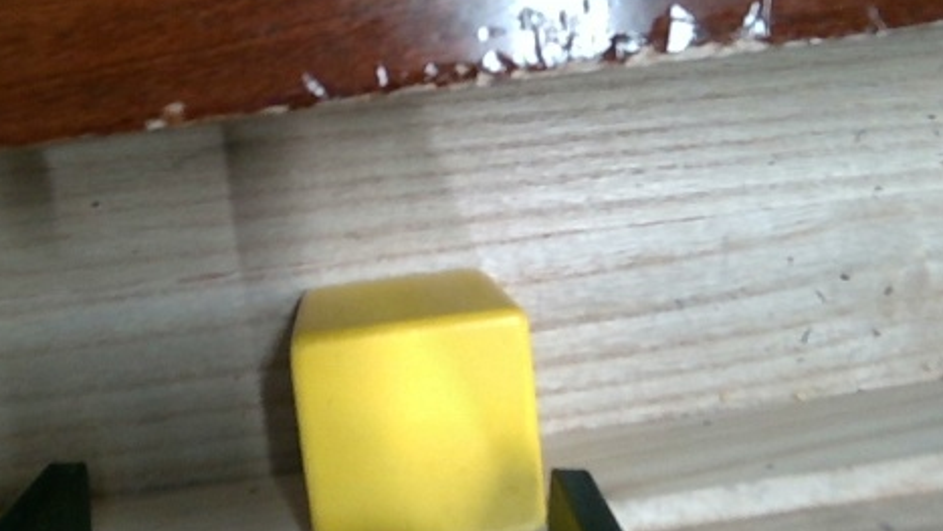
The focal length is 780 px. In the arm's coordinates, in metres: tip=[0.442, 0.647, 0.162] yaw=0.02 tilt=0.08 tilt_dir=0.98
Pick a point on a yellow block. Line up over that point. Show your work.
Yellow block: pixel (418, 414)
Where the gripper would land: (327, 487)
Offset right in the picture ~ 0.018 m
Offset up in the picture ~ 0.017 m
Picture right, in the arm's axes = (cos(yaw), sin(yaw)) = (cos(0.02), sin(0.02)) = (1.000, 0.020)
Picture up, in the arm's axes = (-sin(yaw), cos(yaw)) = (-0.020, 1.000)
Move = offset right * picture right + offset up * picture up = 0.018 * (1.000, 0.020) + 0.017 * (-0.020, 1.000) = (0.018, 0.017) m
Target = tip + move = (0.442, 0.647) + (0.018, 0.017) = (0.460, 0.664) m
Length of the move = sqrt(0.018**2 + 0.017**2) = 0.025 m
Already lined up (within 0.02 m)? 0.025 >= 0.02, so no
